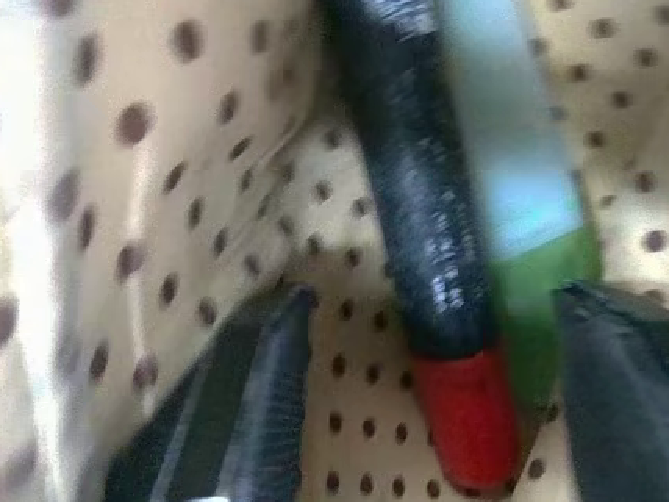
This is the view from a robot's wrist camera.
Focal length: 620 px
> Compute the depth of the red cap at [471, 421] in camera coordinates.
0.11 meters
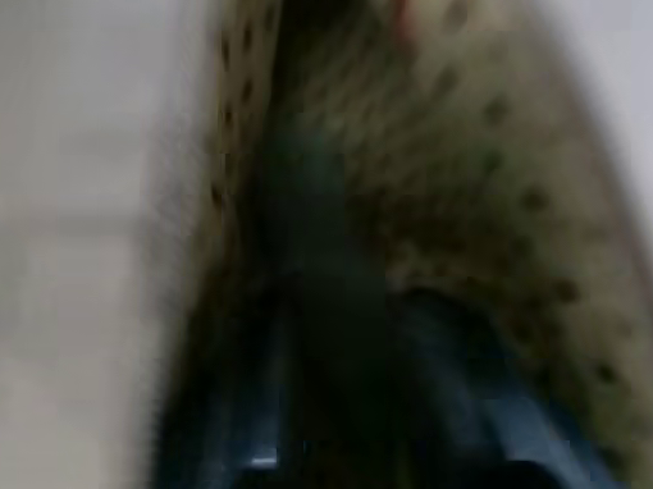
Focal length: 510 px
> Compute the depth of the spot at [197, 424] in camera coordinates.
0.06 meters
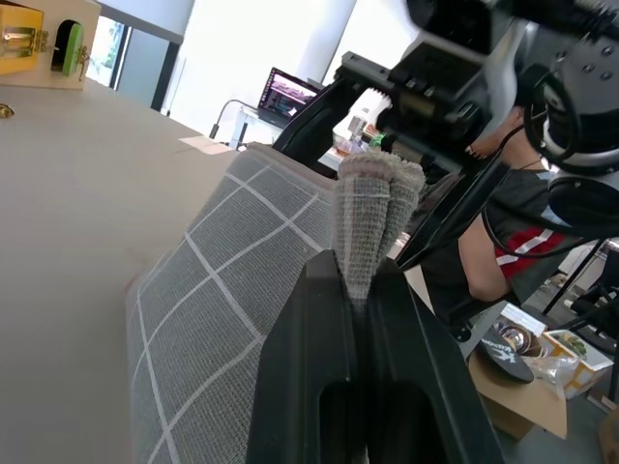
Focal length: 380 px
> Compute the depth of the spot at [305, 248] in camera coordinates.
0.15 meters
